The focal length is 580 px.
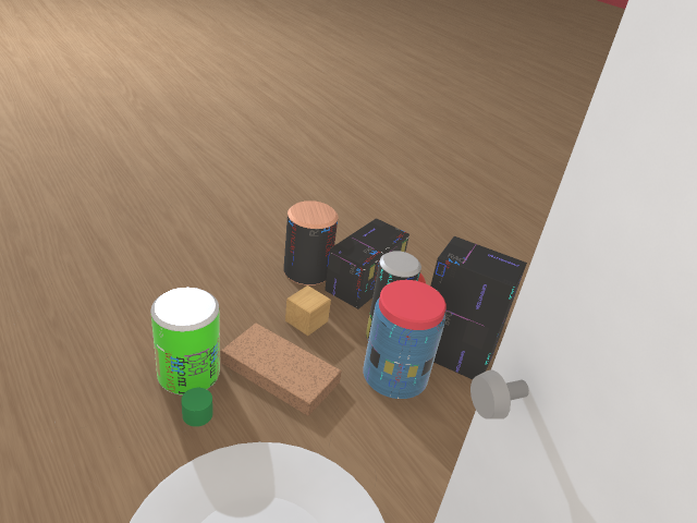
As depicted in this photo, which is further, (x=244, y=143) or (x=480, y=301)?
(x=244, y=143)

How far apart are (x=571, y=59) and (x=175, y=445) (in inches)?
82.32

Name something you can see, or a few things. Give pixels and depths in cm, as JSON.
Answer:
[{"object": "cube", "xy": [307, 309], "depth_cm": 77.7}, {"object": "jar", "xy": [404, 338], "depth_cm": 66.1}, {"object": "cylinder", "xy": [197, 406], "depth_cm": 64.5}, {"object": "box", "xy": [362, 260], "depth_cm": 82.0}]

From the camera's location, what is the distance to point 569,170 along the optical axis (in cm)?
28.5

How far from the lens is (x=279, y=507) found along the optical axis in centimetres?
58.6

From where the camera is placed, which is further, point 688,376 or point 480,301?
point 480,301

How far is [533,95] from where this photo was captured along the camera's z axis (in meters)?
1.78

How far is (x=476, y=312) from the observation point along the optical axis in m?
0.71

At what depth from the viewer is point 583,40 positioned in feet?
8.08

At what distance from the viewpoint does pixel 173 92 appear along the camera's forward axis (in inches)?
57.14

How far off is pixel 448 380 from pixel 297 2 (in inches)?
81.32

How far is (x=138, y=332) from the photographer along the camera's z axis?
2.508 feet

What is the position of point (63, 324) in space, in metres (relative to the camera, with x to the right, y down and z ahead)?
(-0.371, 0.082, 0.761)

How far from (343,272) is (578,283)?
0.57m

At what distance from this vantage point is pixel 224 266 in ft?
2.96

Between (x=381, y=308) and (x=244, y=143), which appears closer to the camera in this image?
(x=381, y=308)

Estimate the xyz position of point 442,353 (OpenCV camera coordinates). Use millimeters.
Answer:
(124, 121, 770)

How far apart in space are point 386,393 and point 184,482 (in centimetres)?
25.6
